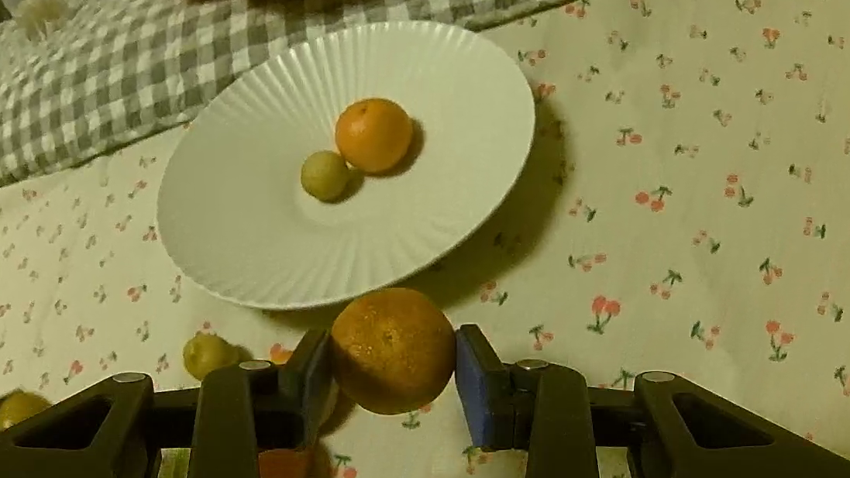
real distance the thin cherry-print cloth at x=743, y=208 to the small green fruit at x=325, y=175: 21.0 cm
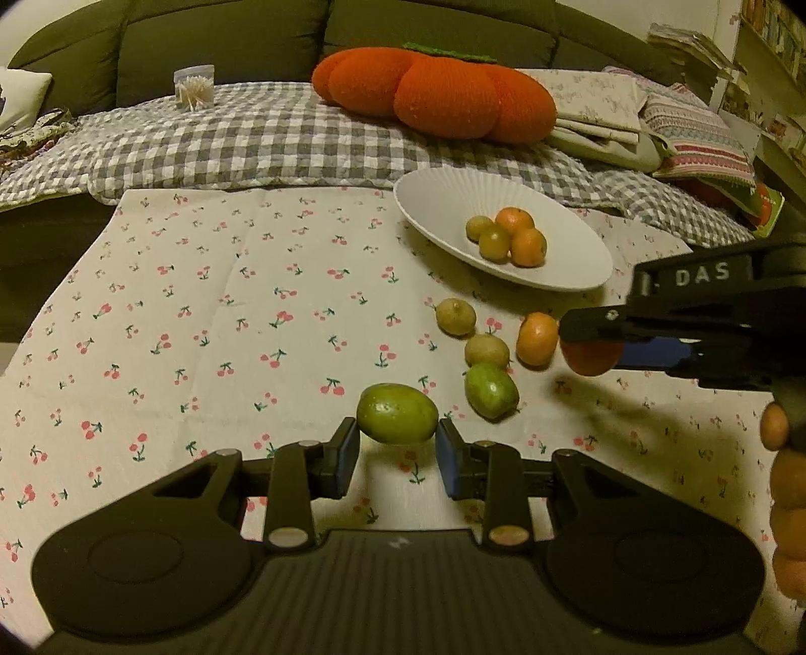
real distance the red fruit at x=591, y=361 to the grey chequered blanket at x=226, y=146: 41.5 cm
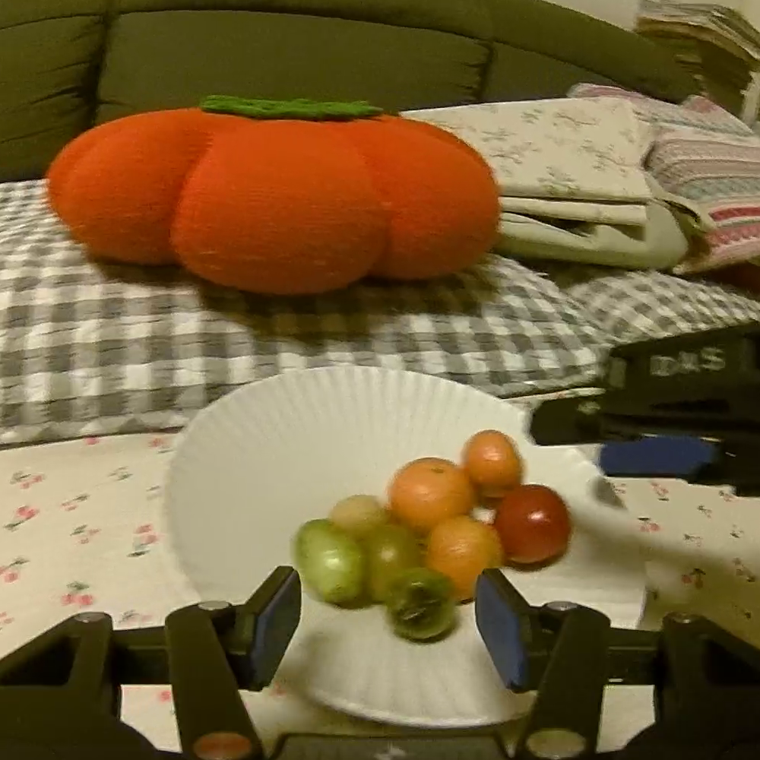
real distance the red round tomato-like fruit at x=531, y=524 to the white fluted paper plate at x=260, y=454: 12.4 cm
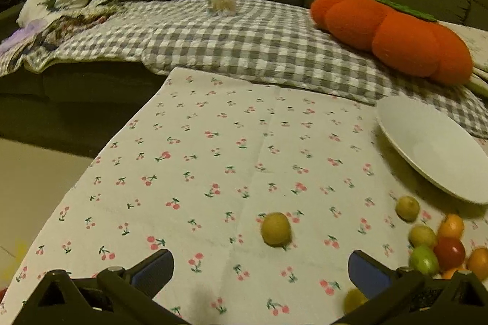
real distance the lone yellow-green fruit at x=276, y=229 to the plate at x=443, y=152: 29.9 cm
